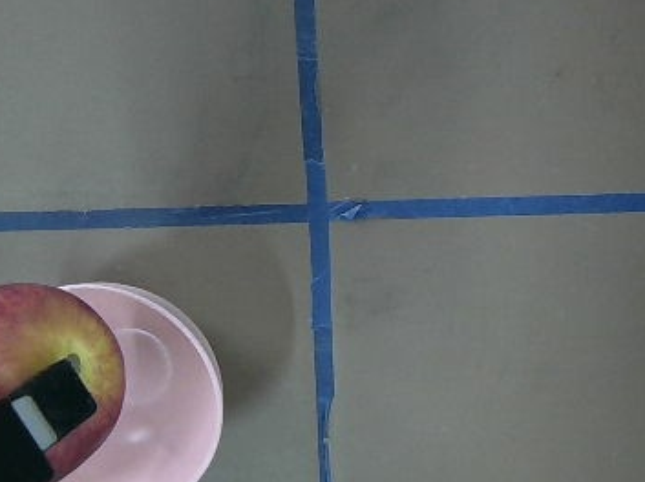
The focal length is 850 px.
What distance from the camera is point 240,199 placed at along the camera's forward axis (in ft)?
1.439

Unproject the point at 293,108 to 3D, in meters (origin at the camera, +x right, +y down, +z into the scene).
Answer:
(-0.014, -0.065, 0.427)

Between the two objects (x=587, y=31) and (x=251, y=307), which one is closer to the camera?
(x=587, y=31)

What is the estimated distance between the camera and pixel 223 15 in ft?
1.384

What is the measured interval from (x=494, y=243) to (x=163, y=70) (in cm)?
18.5

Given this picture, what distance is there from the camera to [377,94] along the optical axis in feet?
1.385

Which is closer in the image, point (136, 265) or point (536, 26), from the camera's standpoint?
point (536, 26)

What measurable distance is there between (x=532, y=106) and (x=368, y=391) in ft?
0.563

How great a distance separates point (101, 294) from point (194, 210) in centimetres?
6.3

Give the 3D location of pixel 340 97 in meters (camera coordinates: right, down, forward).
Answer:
(0.009, -0.071, 0.424)

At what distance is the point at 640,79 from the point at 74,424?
0.304m

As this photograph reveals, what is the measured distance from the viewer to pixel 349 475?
462 mm

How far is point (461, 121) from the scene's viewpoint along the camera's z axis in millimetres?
421

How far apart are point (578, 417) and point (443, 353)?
0.082 m

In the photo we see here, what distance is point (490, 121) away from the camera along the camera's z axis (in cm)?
41.9

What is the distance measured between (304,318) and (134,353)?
92 millimetres

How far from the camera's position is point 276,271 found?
0.444 metres

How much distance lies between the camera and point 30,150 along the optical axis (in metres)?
0.443

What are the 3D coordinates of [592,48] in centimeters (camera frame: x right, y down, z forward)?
(13.2, -9.5, 40.9)

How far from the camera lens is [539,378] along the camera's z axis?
44.2cm

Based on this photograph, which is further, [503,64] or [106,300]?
[106,300]
